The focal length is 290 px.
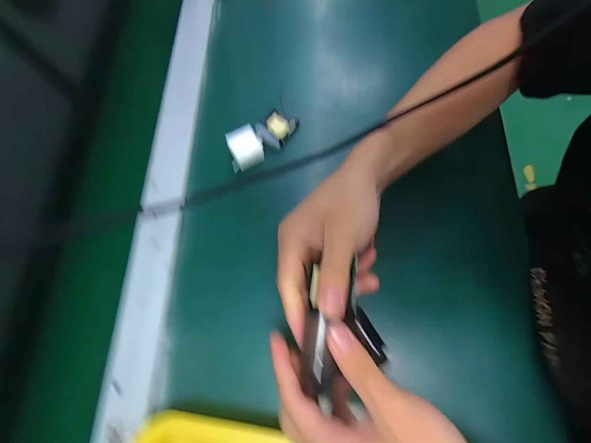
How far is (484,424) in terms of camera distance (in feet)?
1.020

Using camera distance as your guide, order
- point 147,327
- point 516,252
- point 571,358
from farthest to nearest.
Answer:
point 516,252, point 147,327, point 571,358

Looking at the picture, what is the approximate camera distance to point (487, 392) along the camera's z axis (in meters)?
0.329

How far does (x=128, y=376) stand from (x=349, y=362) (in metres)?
0.255

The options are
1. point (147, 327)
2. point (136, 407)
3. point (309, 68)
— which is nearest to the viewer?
point (136, 407)

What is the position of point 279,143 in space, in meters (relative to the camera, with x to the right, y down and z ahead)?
(-0.020, -0.096, 0.359)

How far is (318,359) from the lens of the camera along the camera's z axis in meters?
0.191

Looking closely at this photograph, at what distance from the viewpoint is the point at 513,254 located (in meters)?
0.368

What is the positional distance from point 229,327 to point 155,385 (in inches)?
3.55

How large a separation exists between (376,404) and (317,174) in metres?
0.188

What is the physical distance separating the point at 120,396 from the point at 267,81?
0.695 meters

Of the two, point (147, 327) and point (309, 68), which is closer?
point (147, 327)

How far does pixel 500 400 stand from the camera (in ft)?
1.052

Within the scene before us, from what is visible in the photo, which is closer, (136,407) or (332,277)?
(332,277)

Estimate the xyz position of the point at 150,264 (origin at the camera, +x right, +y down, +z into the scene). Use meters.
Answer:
(-0.171, 0.051, 0.344)

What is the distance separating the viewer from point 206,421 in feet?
0.856

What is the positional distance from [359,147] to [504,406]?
12.63 inches

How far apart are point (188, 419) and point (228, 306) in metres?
0.118

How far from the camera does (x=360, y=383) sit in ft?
0.574

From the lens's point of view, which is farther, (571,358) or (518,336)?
(518,336)

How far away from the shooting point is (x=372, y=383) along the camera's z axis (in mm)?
174

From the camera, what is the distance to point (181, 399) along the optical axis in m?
0.290

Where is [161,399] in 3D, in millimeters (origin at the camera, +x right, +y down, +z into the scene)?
(-130, 173, 284)
